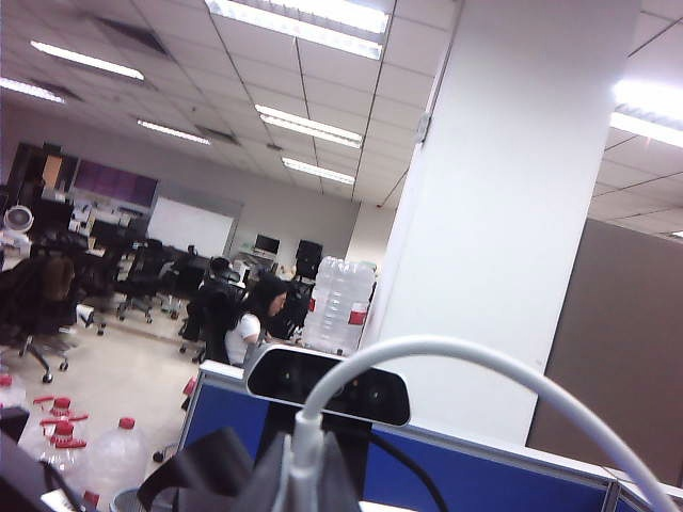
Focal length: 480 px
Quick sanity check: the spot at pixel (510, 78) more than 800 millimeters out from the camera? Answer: Yes.
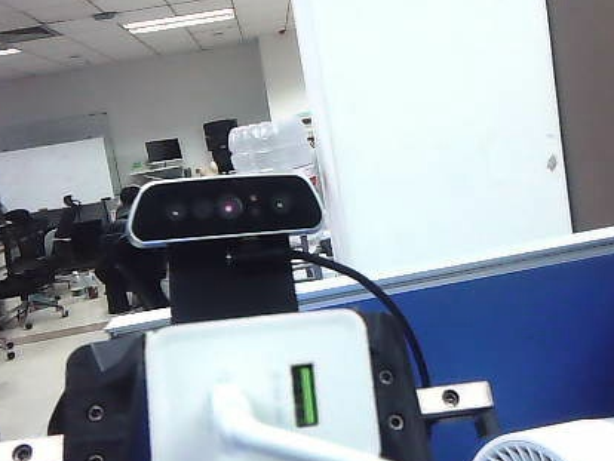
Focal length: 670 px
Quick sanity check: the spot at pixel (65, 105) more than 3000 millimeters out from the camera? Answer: Yes.
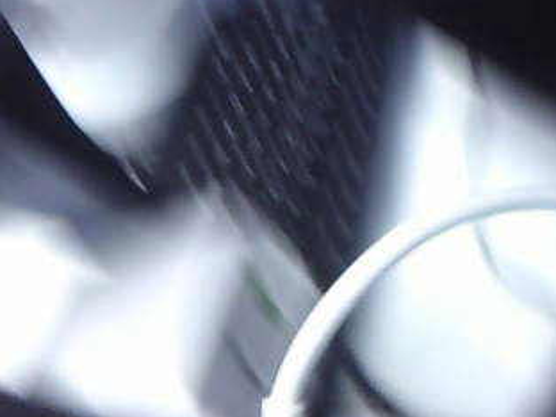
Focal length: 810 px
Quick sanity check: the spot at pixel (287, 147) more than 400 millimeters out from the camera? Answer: Yes.
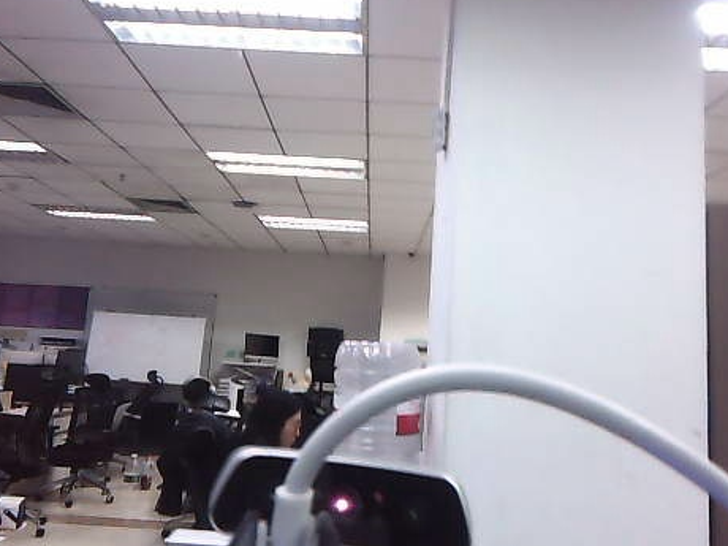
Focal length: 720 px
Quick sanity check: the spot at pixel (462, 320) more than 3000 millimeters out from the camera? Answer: No.
